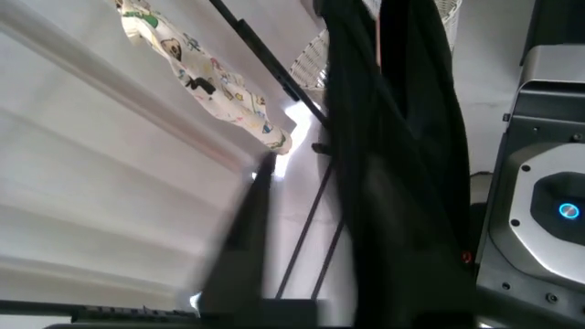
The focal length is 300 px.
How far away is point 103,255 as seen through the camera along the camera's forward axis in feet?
3.124

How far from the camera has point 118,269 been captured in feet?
3.274

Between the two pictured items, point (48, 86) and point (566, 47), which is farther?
point (48, 86)

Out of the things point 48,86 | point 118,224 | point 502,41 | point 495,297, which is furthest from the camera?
point 502,41

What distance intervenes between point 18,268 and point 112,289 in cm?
28.1

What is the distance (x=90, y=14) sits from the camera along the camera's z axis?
0.799m

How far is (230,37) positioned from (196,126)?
371 mm

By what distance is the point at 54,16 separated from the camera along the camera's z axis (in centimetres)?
74.7

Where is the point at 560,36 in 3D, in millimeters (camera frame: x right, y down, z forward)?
(330, -161, 362)

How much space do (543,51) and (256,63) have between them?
1064 mm

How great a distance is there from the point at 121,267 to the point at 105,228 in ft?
0.527

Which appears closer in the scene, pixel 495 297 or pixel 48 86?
pixel 495 297

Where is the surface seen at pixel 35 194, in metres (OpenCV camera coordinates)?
(-0.691, 0.074, 0.790)

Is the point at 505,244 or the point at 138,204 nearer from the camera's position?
the point at 505,244

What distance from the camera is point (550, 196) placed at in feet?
0.994

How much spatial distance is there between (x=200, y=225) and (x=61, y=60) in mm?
712

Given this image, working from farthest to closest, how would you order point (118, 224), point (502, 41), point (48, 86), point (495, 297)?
point (502, 41) → point (118, 224) → point (48, 86) → point (495, 297)

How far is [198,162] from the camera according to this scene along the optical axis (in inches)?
45.02

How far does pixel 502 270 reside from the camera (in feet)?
0.978

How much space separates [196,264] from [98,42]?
875mm

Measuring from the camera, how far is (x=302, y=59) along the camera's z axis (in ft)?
3.383

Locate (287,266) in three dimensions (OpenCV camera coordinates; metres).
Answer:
(-0.016, 0.401, 1.193)

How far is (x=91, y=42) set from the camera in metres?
0.816
